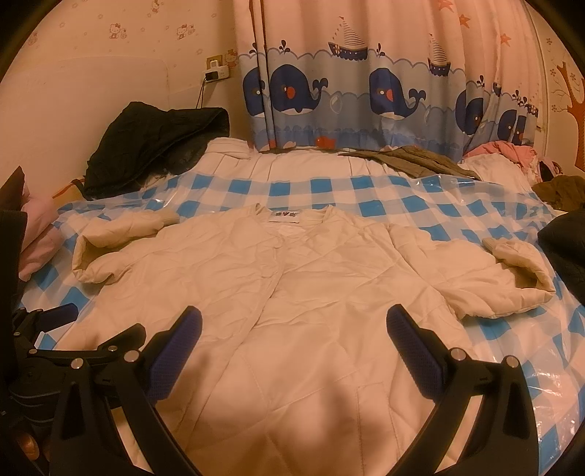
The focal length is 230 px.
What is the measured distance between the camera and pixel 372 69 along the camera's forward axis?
2.113ft

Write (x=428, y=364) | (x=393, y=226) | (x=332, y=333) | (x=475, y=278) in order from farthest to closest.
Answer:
(x=393, y=226)
(x=475, y=278)
(x=332, y=333)
(x=428, y=364)

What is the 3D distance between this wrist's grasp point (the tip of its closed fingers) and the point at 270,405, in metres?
0.103

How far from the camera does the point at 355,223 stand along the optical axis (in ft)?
1.392

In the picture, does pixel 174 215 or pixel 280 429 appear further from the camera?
pixel 174 215

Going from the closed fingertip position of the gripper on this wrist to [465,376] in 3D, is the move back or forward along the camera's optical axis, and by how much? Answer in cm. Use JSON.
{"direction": "back", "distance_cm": 7.9}

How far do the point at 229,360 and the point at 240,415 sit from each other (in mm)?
57

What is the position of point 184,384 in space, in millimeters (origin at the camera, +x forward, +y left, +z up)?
(165, 103, -130)

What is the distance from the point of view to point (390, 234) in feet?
1.268

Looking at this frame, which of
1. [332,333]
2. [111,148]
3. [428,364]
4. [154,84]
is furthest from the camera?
[154,84]

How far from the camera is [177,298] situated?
10.03 inches

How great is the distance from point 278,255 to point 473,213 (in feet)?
1.707

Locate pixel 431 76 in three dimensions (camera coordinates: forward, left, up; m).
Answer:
(0.609, -0.577, 0.709)

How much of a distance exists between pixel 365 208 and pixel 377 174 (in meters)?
0.168

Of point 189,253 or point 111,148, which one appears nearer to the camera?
point 189,253

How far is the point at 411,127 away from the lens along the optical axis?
2.501 ft

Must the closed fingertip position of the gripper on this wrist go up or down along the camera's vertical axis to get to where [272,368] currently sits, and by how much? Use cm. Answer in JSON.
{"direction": "down", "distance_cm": 7.6}

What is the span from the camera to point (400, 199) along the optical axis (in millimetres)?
506

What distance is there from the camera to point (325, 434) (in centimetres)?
13.2

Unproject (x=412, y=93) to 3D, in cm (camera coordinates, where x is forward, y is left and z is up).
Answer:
(66.9, -48.1, 61.7)

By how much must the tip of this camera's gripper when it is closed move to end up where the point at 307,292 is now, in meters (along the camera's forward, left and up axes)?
(0.146, -0.016, -0.021)

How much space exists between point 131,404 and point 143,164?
2.566ft

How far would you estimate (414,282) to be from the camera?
0.276m

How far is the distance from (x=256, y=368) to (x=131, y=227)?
0.343 meters

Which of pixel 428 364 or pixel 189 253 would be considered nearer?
pixel 428 364

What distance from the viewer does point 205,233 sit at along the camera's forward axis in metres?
0.405

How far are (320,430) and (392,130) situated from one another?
3.014ft
